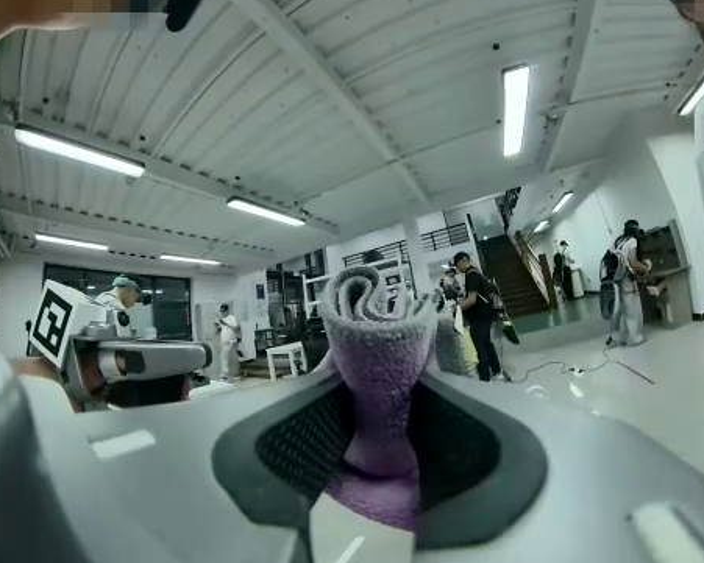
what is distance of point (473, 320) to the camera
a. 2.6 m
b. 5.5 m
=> a. 2.6 m
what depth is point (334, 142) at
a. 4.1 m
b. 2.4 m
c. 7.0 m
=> b. 2.4 m
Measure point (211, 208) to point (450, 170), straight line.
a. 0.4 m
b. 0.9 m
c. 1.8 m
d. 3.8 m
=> d. 3.8 m
